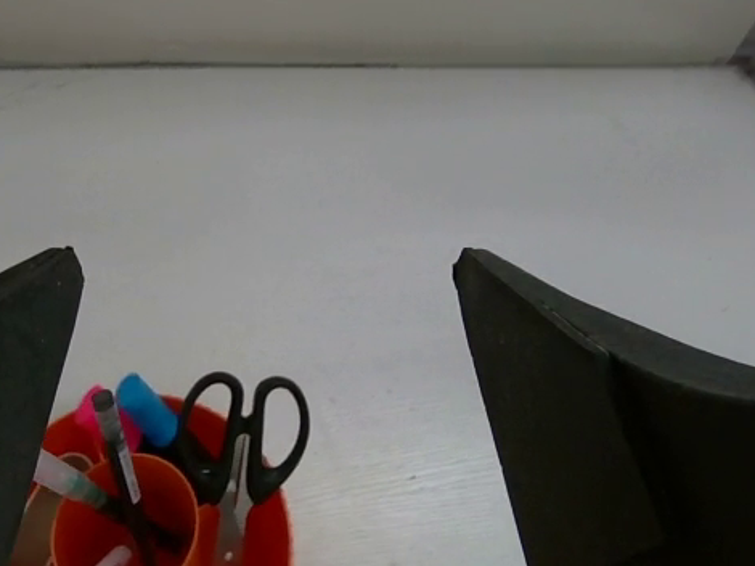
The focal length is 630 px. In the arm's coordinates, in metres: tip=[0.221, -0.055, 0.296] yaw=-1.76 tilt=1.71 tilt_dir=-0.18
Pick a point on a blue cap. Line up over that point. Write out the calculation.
Blue cap: pixel (153, 417)
Spot straight below the gripper: below the image
Error right in the image ≈ -0.044 m
Error up in the image ≈ 0.051 m
Image right, in the arm's axes = (cos(yaw), sin(yaw)) = (cos(-1.76), sin(-1.76)) = (-0.188, -0.982)
Image up, in the arm's axes = (-sin(yaw), cos(yaw)) = (0.982, -0.188)
Move = error right · image right + error up · image up = -0.044 · (-0.188, -0.982) + 0.051 · (0.982, -0.188) = (0.058, 0.034) m
Goal = tip + move = (0.221, -0.055) + (0.058, 0.034) = (0.279, -0.021) m
Distance to move = √(0.058² + 0.034²) = 0.067 m
Lined up to begin with (within 0.02 m)? 0.067 ≥ 0.02, so no
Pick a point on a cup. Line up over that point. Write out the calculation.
Cup: pixel (85, 536)
Spot straight below the gripper: below the image
Error right in the image ≈ -0.067 m
Error up in the image ≈ 0.000 m
Image right, in the arm's axes = (cos(yaw), sin(yaw)) = (cos(-1.76), sin(-1.76)) = (-0.188, -0.982)
Image up, in the arm's axes = (-sin(yaw), cos(yaw)) = (0.982, -0.188)
Move = error right · image right + error up · image up = -0.067 · (-0.188, -0.982) + 0.000 · (0.982, -0.188) = (0.013, 0.066) m
Goal = tip + move = (0.221, -0.055) + (0.013, 0.066) = (0.234, 0.011) m
Distance to move = √(0.013² + 0.066²) = 0.067 m
Lined up to begin with (within 0.02 m)? 0.067 ≥ 0.02, so no
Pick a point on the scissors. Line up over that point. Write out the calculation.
Scissors: pixel (217, 479)
Spot straight below the gripper: below the image
Error right in the image ≈ -0.011 m
Error up in the image ≈ 0.025 m
Image right, in the arm's axes = (cos(yaw), sin(yaw)) = (cos(-1.76), sin(-1.76)) = (-0.188, -0.982)
Image up, in the arm's axes = (-sin(yaw), cos(yaw)) = (0.982, -0.188)
Move = error right · image right + error up · image up = -0.011 · (-0.188, -0.982) + 0.025 · (0.982, -0.188) = (0.027, 0.006) m
Goal = tip + move = (0.221, -0.055) + (0.027, 0.006) = (0.248, -0.049) m
Distance to move = √(0.027² + 0.006²) = 0.028 m
Lined up to begin with (within 0.02 m)? 0.028 ≥ 0.02, so no
